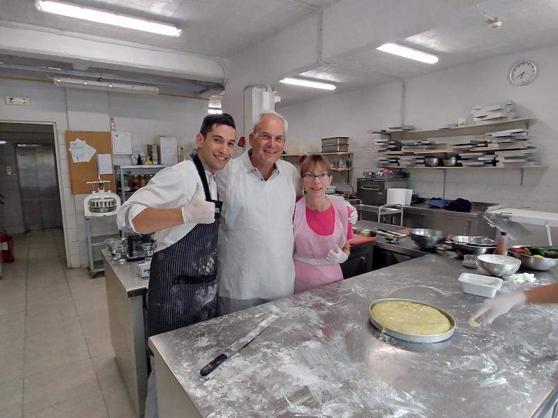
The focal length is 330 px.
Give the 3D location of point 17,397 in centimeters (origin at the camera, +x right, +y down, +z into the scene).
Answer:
(-186, 134, 233)

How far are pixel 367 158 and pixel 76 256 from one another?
5.27 meters

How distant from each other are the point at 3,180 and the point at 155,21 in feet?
22.5

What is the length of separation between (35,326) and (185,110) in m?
4.11

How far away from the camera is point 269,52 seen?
3.98m

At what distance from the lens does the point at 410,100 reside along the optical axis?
543 cm

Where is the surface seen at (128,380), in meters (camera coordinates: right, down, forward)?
(-1.02, 1.17, 2.23)

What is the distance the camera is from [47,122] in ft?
16.3

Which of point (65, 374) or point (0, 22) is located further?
point (0, 22)

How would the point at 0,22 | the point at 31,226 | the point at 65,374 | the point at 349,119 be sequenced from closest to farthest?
the point at 65,374
the point at 0,22
the point at 349,119
the point at 31,226

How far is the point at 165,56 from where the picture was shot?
14.0ft

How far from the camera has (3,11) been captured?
10.4ft

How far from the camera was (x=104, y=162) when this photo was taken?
5270 millimetres

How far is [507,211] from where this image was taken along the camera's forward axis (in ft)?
12.6

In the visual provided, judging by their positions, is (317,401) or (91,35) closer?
(317,401)

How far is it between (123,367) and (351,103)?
5716mm

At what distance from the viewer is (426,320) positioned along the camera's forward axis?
4.30ft

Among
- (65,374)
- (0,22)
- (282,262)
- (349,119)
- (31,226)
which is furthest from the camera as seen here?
(31,226)

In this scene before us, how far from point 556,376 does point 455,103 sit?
4681 mm

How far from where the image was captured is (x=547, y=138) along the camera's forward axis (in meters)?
4.01

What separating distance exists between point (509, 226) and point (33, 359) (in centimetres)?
391

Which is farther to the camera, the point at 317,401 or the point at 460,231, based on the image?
the point at 460,231

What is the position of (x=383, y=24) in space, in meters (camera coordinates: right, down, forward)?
(0.87, -1.55, 2.73)
